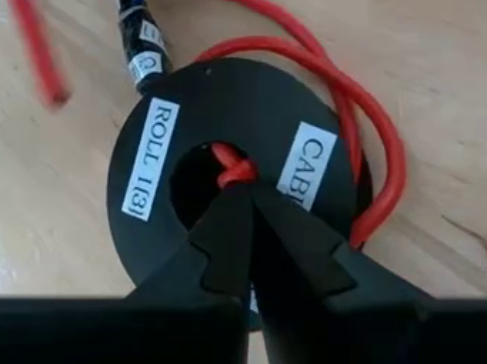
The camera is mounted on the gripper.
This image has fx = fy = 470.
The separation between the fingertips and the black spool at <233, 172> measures 8 millimetres.
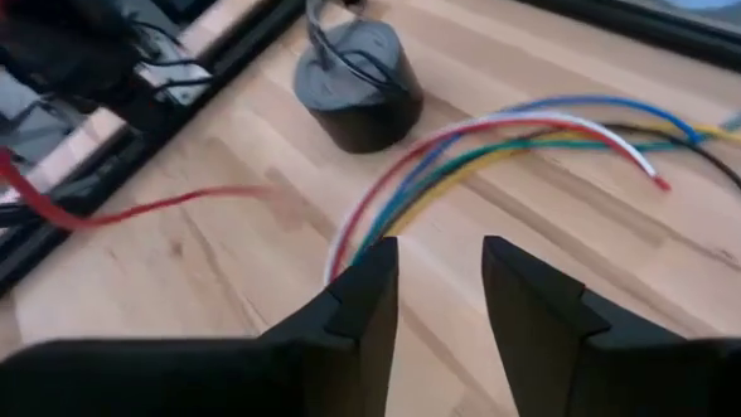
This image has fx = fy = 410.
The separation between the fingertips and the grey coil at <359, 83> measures 255 millimetres.
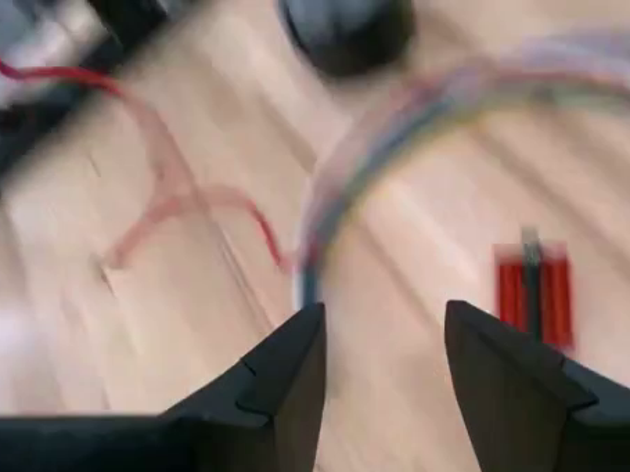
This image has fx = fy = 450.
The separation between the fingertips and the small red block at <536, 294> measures 200 millimetres.
